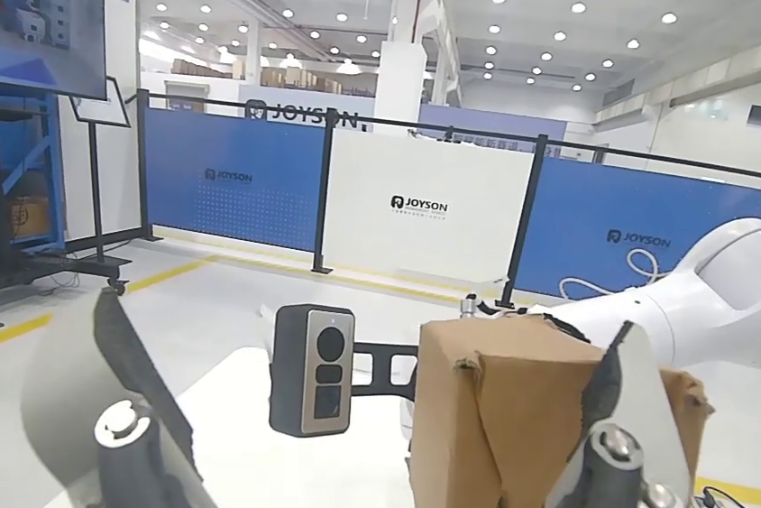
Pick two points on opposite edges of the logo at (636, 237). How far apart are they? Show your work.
Actual span ≈ 39.0 cm
Edge pixels: (607, 235), (670, 241)
Apparent span = √((670 - 607)² + (241 - 235)²) = 63 px
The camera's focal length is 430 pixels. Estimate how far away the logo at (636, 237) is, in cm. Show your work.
Depth = focal length · actual span / apparent span = 430 · 39.0 / 63 = 266.2 cm
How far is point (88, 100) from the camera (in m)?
2.376
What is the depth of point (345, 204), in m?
3.095
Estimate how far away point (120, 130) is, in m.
3.060
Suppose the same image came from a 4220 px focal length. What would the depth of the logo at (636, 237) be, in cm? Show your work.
Depth = focal length · actual span / apparent span = 4220 · 39.0 / 63 = 2612.4 cm
